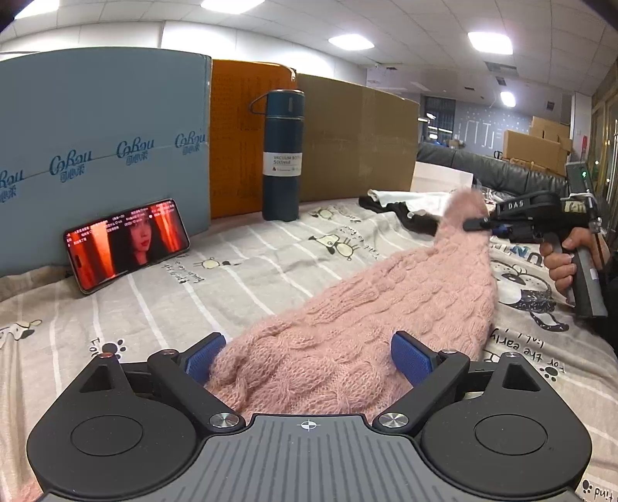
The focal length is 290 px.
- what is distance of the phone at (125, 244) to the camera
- 291 millimeters from the camera.
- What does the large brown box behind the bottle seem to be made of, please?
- It seems to be made of cardboard.
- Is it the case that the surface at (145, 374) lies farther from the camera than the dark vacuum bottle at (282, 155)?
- No.
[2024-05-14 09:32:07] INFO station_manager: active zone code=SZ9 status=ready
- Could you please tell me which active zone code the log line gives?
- The active zone code in the log line is SZ9.
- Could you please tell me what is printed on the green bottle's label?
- The bottle is dark blue, not green.
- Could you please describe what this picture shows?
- A gripper's view of a pink knitted garment lying on a printed cloth, with a phone, a bottle and boxes behind it, and a hand holding another gripper device at the right.
